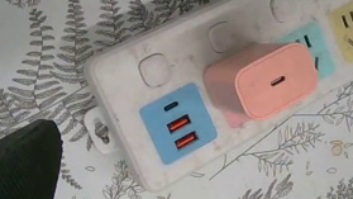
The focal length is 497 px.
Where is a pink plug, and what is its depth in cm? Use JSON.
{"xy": [264, 81], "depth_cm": 23.3}
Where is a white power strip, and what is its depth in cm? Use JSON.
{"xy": [186, 96], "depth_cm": 26.4}
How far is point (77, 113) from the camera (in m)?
0.273
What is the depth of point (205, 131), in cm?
26.9
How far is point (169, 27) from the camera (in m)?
0.261
